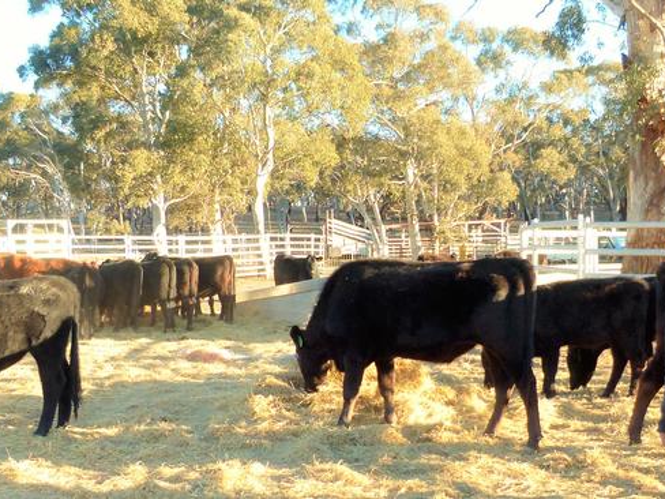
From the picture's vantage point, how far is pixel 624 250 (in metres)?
10.7

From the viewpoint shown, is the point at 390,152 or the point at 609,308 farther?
the point at 390,152

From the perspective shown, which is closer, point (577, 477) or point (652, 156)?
point (577, 477)

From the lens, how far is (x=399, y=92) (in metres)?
33.6

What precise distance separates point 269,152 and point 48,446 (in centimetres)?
2235

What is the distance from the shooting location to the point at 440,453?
18.3ft

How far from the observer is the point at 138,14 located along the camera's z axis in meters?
25.7

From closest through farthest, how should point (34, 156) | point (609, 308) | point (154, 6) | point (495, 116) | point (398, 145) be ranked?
point (609, 308) → point (154, 6) → point (398, 145) → point (495, 116) → point (34, 156)

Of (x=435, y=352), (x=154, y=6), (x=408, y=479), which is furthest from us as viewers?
(x=154, y=6)

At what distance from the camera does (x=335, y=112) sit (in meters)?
30.0

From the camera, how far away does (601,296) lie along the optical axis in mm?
7769

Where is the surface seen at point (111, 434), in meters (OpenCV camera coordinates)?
(-1.93, 1.61, 6.24)

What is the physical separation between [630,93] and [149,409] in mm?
9116

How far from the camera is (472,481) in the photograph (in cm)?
487

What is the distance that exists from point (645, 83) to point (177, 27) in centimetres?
1919

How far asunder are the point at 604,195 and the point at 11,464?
197 feet

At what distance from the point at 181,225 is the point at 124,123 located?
12.9m

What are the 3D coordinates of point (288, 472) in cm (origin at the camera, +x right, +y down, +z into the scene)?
(-32, 160, 512)

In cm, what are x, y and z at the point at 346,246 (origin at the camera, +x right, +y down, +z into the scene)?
(87, -21, 4368)

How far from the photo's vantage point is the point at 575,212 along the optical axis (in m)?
64.0

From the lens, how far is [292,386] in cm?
745

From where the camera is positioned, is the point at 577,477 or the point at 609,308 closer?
the point at 577,477

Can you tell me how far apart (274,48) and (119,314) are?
15.1 metres
